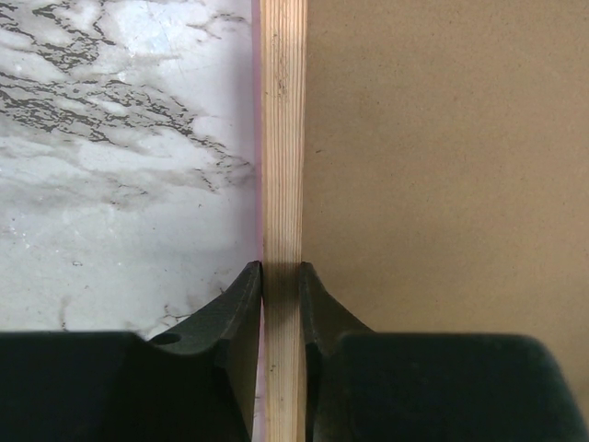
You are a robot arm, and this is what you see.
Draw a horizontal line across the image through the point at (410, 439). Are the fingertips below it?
No.

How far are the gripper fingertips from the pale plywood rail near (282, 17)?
Distance is 0.093 metres.

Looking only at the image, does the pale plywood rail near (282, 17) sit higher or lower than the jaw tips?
The pale plywood rail near (282, 17) is higher in the image.

